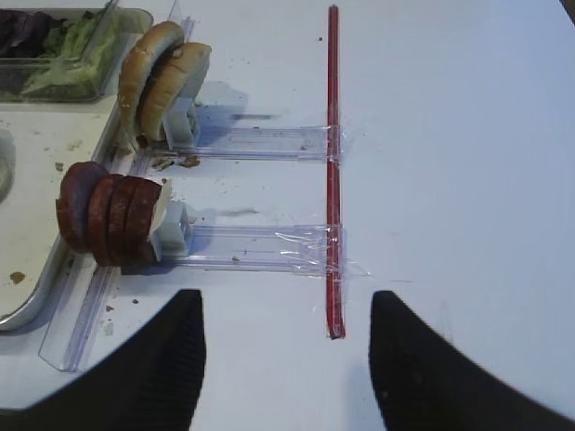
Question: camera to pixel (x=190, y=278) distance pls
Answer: I'd estimate 30.3 cm.

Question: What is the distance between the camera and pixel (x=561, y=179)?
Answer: Estimated at 33.9 cm.

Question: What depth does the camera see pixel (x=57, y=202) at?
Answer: Approximately 27.7 cm.

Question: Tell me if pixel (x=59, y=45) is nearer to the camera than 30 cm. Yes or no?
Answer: No

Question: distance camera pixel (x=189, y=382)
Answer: 10.6 cm.

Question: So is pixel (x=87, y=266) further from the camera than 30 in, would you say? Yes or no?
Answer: No

